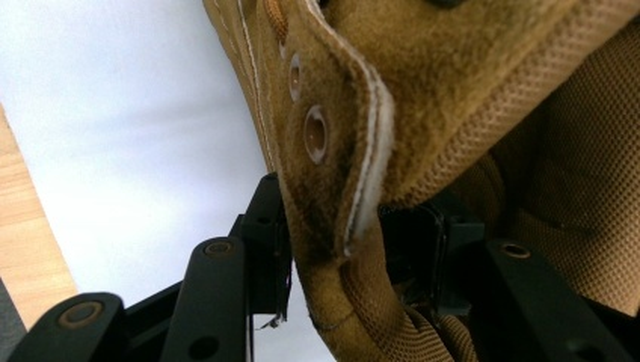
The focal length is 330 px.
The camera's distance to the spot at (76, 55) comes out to 162 mm.
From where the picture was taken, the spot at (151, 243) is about 190 mm away.
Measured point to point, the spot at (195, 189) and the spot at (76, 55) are 88 mm apart.
